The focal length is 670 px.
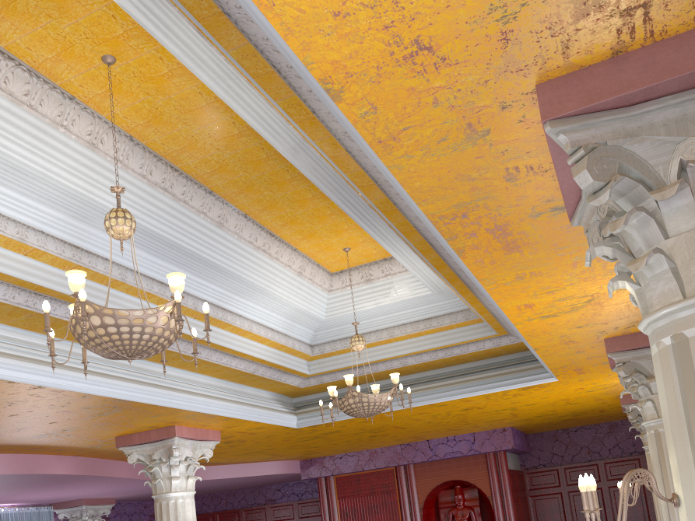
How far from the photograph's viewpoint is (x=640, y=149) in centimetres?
266

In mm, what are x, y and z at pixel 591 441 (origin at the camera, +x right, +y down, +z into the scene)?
(5625, 4067, 14813)

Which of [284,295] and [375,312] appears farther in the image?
[375,312]

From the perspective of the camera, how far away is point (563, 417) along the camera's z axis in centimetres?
1293

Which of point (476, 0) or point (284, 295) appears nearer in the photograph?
point (476, 0)

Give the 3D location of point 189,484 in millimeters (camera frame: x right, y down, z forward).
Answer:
(-2228, 3079, 8919)

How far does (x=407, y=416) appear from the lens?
34.1 ft

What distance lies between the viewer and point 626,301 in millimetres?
5643

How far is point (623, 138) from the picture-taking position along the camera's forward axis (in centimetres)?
265

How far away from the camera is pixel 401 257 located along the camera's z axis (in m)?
7.46

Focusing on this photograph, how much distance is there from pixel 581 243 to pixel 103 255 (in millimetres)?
4058

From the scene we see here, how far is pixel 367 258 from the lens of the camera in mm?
8676

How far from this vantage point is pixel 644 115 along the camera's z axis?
8.69 ft

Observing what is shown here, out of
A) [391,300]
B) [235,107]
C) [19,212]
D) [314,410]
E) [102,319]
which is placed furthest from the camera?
[314,410]

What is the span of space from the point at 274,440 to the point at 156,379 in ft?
13.7

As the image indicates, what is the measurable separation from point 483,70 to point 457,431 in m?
11.4

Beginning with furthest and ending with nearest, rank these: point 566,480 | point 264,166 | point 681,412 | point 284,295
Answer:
1. point 566,480
2. point 284,295
3. point 264,166
4. point 681,412

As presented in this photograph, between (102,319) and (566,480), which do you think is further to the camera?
(566,480)

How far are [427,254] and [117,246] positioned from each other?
2769mm

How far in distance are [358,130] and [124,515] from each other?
17.3 m

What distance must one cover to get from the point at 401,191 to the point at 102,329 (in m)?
1.92

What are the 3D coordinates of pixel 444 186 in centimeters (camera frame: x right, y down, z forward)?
(47, -34, 339)

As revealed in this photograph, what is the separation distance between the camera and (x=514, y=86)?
273cm
